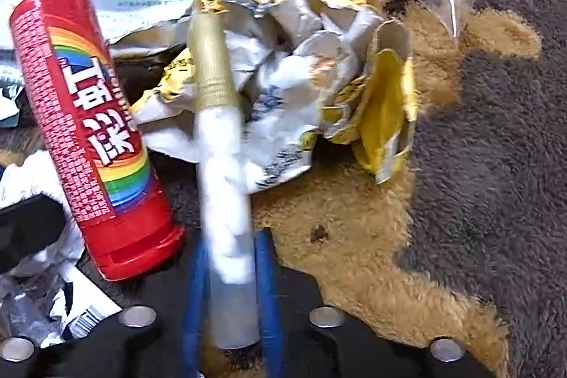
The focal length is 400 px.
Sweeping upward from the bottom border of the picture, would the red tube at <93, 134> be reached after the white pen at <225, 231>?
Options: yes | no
yes
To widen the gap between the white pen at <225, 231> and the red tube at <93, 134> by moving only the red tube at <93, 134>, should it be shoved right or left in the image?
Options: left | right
left
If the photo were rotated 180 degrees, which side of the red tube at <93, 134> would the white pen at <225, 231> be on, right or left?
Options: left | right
left
